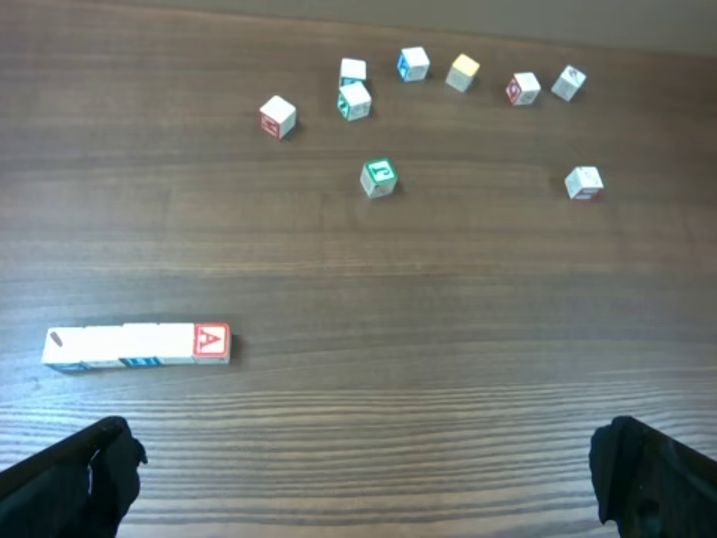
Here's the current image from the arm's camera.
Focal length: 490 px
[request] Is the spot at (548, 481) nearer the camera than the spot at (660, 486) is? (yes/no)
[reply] no
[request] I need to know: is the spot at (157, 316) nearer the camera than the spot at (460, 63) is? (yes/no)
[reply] yes
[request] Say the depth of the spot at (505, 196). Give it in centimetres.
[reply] The camera is 59.1 cm from the spot at (505, 196).
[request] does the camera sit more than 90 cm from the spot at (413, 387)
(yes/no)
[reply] no
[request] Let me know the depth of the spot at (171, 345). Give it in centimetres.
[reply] Approximately 42.9 cm.
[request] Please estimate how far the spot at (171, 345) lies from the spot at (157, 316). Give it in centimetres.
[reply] Approximately 5.2 cm.
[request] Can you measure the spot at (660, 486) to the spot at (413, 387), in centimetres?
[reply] 40.9 cm
